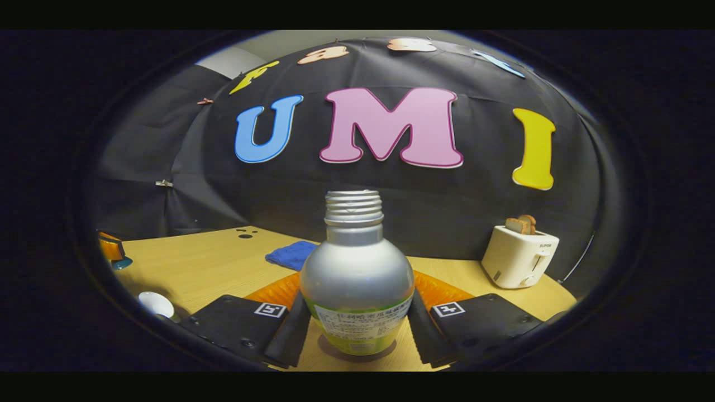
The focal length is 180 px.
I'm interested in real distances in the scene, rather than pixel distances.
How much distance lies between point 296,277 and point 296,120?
0.598 metres

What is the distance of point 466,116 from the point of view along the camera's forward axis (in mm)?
352

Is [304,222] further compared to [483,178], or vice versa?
[304,222]

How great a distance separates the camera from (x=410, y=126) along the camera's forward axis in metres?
0.411

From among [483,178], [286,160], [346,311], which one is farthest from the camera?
[286,160]

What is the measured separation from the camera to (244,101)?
0.545 metres

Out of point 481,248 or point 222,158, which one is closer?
point 481,248

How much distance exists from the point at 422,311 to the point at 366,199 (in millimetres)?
77

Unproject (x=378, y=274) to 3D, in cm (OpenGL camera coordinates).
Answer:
(1.3, -3.1, -8.6)

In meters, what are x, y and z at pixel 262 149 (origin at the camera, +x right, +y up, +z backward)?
(-0.333, 0.292, -0.579)

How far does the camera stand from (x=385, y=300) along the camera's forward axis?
82 millimetres

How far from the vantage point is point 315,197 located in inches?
21.95

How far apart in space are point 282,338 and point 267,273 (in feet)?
0.962

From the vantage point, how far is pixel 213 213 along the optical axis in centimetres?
66.2

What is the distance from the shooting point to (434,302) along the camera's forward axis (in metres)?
0.090

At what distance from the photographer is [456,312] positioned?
0.225 ft

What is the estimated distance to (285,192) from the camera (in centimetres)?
59.1

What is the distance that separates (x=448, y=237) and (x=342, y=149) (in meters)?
0.404

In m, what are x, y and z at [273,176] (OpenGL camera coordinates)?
(-0.278, 0.170, -0.590)

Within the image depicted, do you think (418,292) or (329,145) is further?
(329,145)

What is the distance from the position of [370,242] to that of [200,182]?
2.965ft

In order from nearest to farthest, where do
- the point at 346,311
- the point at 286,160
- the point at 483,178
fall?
the point at 346,311 < the point at 483,178 < the point at 286,160

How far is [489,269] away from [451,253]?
12.8cm
